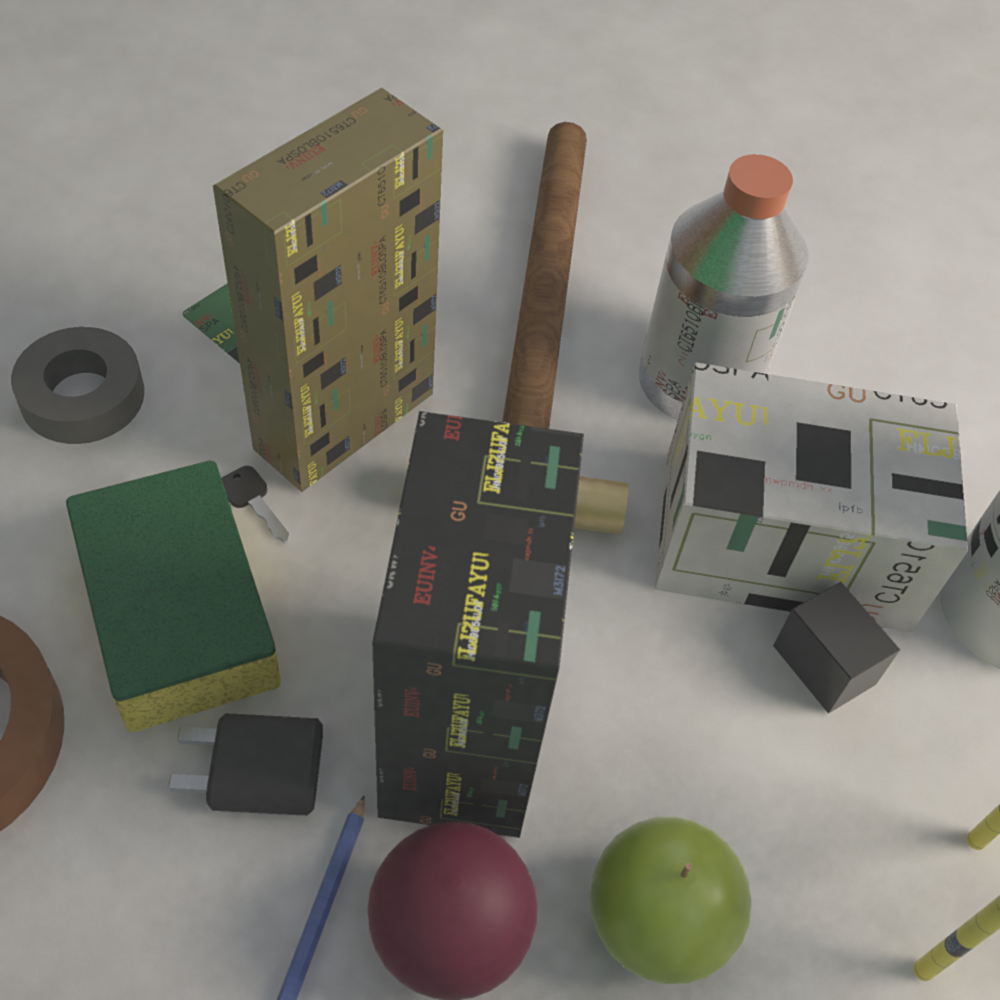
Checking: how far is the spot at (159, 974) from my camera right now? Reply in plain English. Its depth is about 50.6 cm.
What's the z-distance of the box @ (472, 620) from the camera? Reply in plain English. Maybe 42.3 cm.
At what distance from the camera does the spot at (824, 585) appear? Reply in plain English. Maybe 59.9 cm.
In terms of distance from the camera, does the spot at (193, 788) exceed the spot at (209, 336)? No.
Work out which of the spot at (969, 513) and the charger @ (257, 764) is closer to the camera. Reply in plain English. It's the charger @ (257, 764).
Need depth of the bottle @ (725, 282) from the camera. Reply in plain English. Close to 60.3 cm.
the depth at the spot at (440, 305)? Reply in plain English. Its depth is about 72.4 cm.
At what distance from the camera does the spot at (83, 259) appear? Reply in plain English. The camera is 72.5 cm from the spot at (83, 259).
